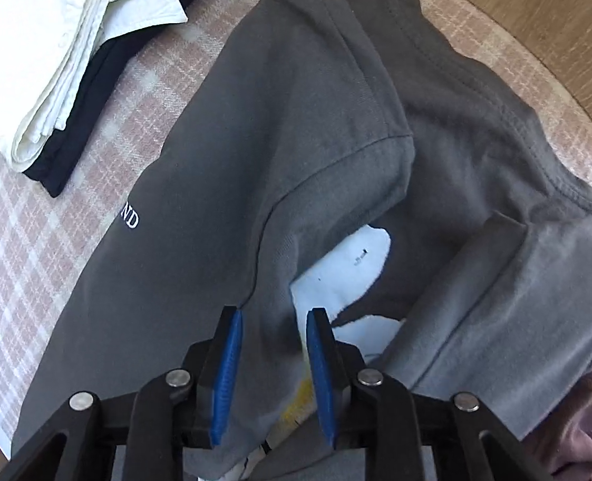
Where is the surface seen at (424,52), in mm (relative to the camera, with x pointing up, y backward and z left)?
(102, -146, -72)

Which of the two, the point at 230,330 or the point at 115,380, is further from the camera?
the point at 115,380

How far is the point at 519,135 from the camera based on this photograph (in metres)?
0.132

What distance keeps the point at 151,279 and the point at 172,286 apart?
13mm

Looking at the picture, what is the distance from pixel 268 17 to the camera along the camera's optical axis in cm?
14.7

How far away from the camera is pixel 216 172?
14.8cm

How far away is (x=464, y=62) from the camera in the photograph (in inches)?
5.68

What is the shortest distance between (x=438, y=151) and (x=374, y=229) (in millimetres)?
50

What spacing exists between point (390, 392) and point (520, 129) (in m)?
0.147

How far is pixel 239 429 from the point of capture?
0.126m

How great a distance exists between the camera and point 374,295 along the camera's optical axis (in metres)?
0.148

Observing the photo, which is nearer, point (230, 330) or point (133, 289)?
point (230, 330)

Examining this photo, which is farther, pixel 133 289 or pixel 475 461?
pixel 133 289

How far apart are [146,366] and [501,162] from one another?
0.692 ft

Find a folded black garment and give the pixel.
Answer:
(98,90)

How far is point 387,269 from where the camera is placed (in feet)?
0.484

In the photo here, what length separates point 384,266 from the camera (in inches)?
5.81

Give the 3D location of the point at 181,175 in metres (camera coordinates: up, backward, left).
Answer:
(0.032, -0.150, 0.056)

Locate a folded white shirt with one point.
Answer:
(71, 17)
